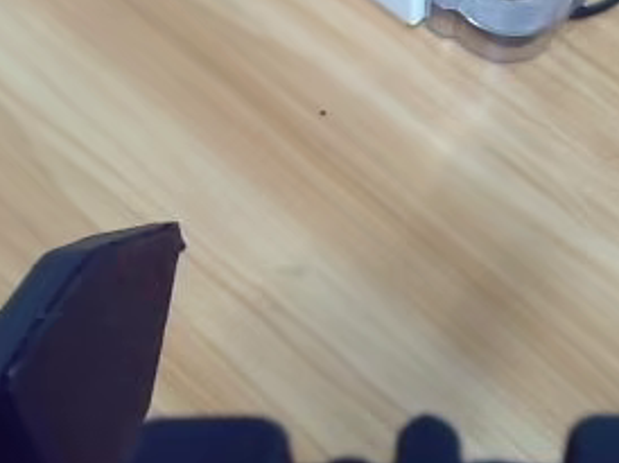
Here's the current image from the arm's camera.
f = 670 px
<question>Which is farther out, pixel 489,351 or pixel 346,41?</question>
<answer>Pixel 346,41</answer>
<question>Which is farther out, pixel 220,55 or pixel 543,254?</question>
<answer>Pixel 220,55</answer>
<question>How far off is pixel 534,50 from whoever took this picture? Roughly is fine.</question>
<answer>14 inches</answer>
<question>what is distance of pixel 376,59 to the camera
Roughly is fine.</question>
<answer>15 inches</answer>
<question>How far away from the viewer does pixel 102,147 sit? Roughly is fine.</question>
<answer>15 inches</answer>
